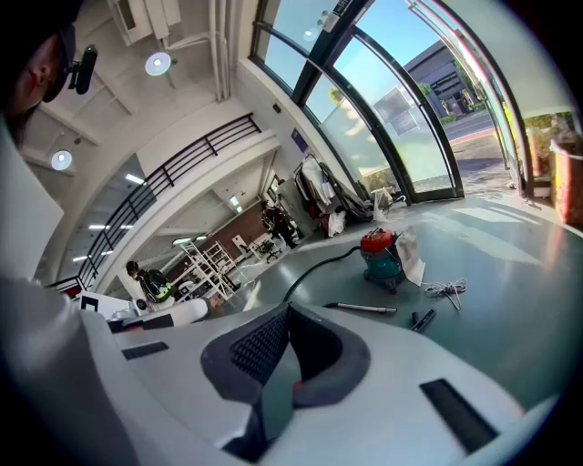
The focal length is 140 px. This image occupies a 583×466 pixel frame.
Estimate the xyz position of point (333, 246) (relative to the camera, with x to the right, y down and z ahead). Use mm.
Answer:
(713, 183, 2218)

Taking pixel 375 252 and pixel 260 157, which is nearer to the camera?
pixel 375 252

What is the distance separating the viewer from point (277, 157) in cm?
361.3

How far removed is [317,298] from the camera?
139.4 cm

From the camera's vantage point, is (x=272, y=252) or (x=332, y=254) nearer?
(x=332, y=254)

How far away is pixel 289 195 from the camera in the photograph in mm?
3681

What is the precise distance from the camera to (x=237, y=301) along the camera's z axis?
2641 millimetres

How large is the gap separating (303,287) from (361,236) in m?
1.128

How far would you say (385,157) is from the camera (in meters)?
1.579

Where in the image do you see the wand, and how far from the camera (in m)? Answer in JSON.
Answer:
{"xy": [365, 308], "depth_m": 0.921}

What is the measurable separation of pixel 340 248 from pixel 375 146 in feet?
5.501

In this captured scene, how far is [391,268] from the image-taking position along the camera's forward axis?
2.993ft

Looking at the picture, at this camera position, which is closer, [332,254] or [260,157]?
[332,254]

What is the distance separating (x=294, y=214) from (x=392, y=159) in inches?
113.03

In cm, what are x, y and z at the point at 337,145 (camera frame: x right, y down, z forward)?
(87.2, -169.0, 223.1)

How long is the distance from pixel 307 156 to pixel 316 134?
47.7 centimetres

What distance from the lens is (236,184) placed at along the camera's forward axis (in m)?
4.402

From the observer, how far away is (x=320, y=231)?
3348 millimetres
